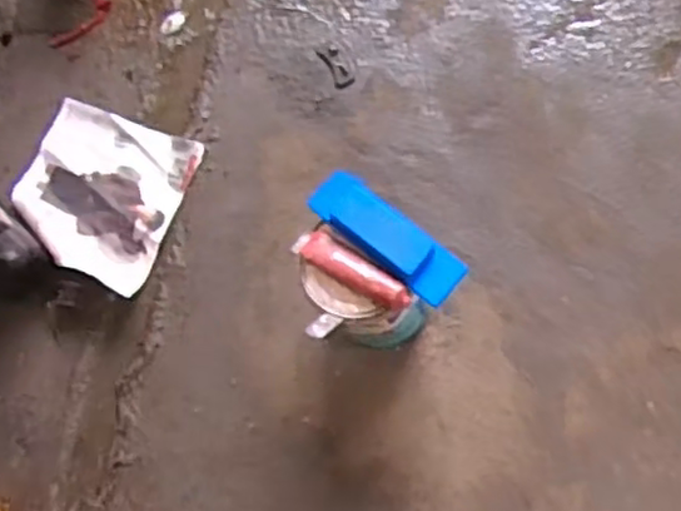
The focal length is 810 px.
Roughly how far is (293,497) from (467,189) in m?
0.544

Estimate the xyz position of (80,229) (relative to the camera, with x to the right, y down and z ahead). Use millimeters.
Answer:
(-409, -42, 1334)

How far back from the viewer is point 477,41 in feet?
4.401

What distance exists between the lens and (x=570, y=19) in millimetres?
1320

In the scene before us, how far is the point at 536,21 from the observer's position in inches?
52.26

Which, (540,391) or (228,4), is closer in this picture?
(540,391)

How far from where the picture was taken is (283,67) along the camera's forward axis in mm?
1361

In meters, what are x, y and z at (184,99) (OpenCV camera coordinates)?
(-0.257, -0.261, 1.373)

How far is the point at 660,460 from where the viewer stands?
3.852 ft

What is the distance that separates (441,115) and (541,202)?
0.715 ft

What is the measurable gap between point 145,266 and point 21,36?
17.85 inches

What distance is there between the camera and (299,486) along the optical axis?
1252 millimetres

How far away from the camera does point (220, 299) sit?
1.307 metres

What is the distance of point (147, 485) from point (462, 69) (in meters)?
0.821

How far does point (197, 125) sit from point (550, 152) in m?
0.583

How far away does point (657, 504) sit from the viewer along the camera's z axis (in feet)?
3.796

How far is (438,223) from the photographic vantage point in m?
1.276

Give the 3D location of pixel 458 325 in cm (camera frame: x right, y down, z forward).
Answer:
(18.4, 10.7, 125.0)

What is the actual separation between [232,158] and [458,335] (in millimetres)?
467
